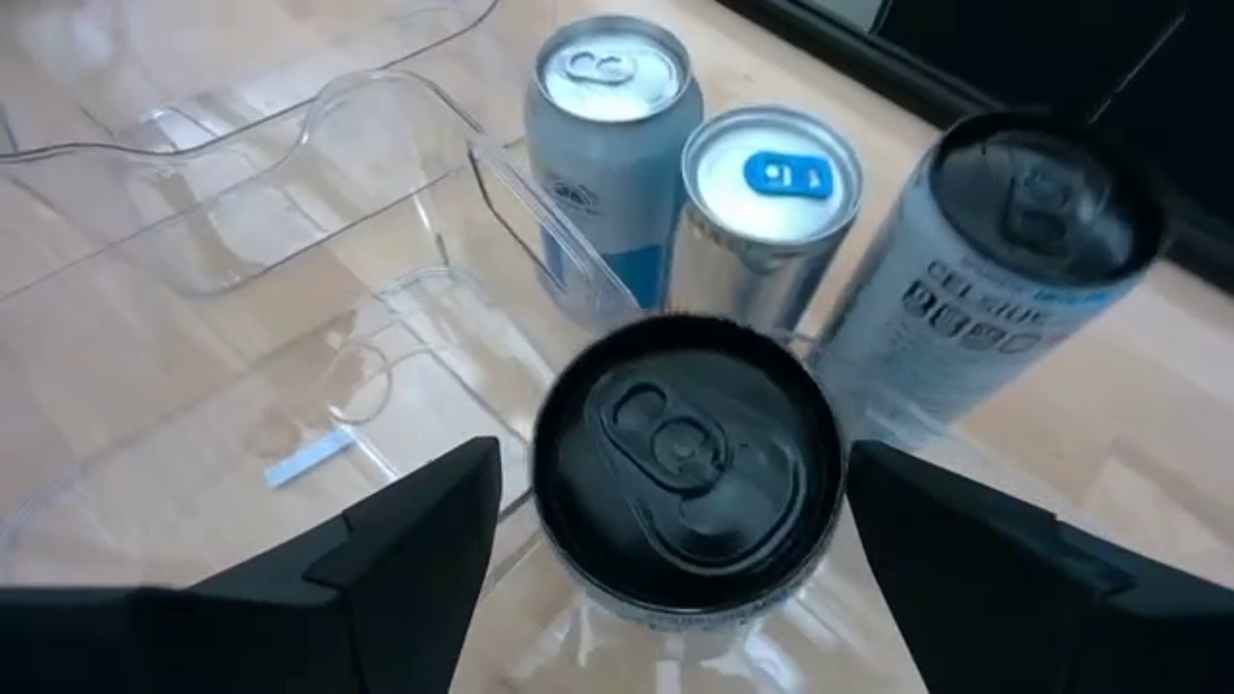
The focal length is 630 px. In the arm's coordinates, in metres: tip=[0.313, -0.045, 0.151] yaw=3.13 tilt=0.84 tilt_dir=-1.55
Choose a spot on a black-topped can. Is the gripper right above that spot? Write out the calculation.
Black-topped can: pixel (687, 446)
Spot straight below the gripper: (678, 464)
Offset right in the picture: about 0.002 m
Offset up in the picture: about 0.003 m
Picture right, in the arm's axes = (cos(yaw), sin(yaw)) = (cos(3.13), sin(3.13)) = (-1.000, 0.012)
Picture up, in the arm's axes = (-sin(yaw), cos(yaw)) = (-0.012, -1.000)
Move = offset right * picture right + offset up * picture up = 0.002 * (-1.000, 0.012) + 0.003 * (-0.012, -1.000) = (-0.002, -0.003) m
Target = tip + move = (0.313, -0.045) + (-0.002, -0.003) = (0.311, -0.048) m
Distance to move = sqrt((-0.002)^2 + (-0.003)^2) = 0.004 m
Lined up (within 0.02 m)? 0.004 < 0.02, so yes
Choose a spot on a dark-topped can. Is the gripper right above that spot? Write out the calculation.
Dark-topped can: pixel (1022, 238)
Spot straight below the gripper: (678, 464)
Offset right in the picture: about 0.081 m
Offset up in the picture: about 0.053 m
Picture right, in the arm's axes = (cos(yaw), sin(yaw)) = (cos(3.13), sin(3.13)) = (-1.000, 0.012)
Picture up, in the arm's axes = (-sin(yaw), cos(yaw)) = (-0.012, -1.000)
Move = offset right * picture right + offset up * picture up = 0.081 * (-1.000, 0.012) + 0.053 * (-0.012, -1.000) = (-0.082, -0.052) m
Target = tip + move = (0.313, -0.045) + (-0.082, -0.052) = (0.231, -0.097) m
Distance to move = sqrt((-0.082)^2 + (-0.052)^2) = 0.097 m
Lined up (within 0.02 m)? 0.097 >= 0.02, so no
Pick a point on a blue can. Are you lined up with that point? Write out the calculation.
Blue can: pixel (614, 97)
Spot straight below the gripper: (678, 464)
Offset right in the picture: about -0.014 m
Offset up in the picture: about 0.136 m
Picture right, in the arm's axes = (cos(yaw), sin(yaw)) = (cos(3.13), sin(3.13)) = (-1.000, 0.012)
Picture up, in the arm's axes = (-sin(yaw), cos(yaw)) = (-0.012, -1.000)
Move = offset right * picture right + offset up * picture up = -0.014 * (-1.000, 0.012) + 0.136 * (-0.012, -1.000) = (0.012, -0.136) m
Target = tip + move = (0.313, -0.045) + (0.012, -0.136) = (0.325, -0.181) m
Distance to move = sqrt(0.012^2 + (-0.136)^2) = 0.137 m
Lined up (within 0.02 m)? 0.137 >= 0.02, so no
